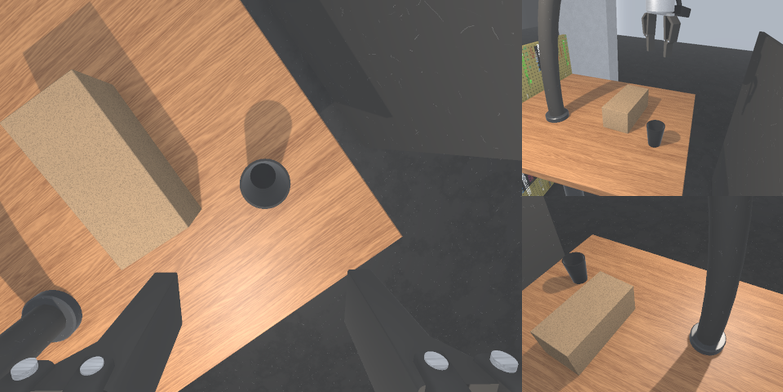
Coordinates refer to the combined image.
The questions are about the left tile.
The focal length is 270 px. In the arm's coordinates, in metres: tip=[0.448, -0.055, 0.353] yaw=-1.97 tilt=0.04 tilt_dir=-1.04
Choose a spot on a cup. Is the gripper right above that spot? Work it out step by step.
Cup: pixel (265, 183)
Spot straight below the gripper: (255, 177)
Error right in the picture ≈ 0.016 m
Error up in the picture ≈ -0.010 m
Picture right, in the arm's axes = (cos(yaw), sin(yaw)) = (cos(-1.97), sin(-1.97)) = (-0.389, -0.921)
Picture up, in the arm's axes = (-sin(yaw), cos(yaw)) = (0.921, -0.389)
Move = error right × picture right + error up × picture up = 0.016 × (-0.389, -0.921) + (-0.010) × (0.921, -0.389) = (-0.015, -0.011) m
New position = tip + move = (0.448, -0.055) + (-0.015, -0.011) = (0.433, -0.066) m
Distance to move = √((-0.015)² + (-0.011)²) = 0.019 m
Lined up (within 0.02 m)? 0.019 < 0.02, so yes
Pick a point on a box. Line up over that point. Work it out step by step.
Box: pixel (104, 166)
Spot straight below the gripper: (255, 177)
Error right in the picture ≈ -0.186 m
Error up in the picture ≈ 0.031 m
Picture right, in the arm's axes = (cos(yaw), sin(yaw)) = (cos(-1.97), sin(-1.97)) = (-0.389, -0.921)
Picture up, in the arm's axes = (-sin(yaw), cos(yaw)) = (0.921, -0.389)
Move = error right × picture right + error up × picture up = -0.186 × (-0.389, -0.921) + 0.031 × (0.921, -0.389) = (0.101, 0.159) m
New position = tip + move = (0.448, -0.055) + (0.101, 0.159) = (0.549, 0.104) m
Distance to move = √(0.101² + 0.159²) = 0.188 m
Lined up already (within 0.02 m)? 0.188 ≥ 0.02, so no
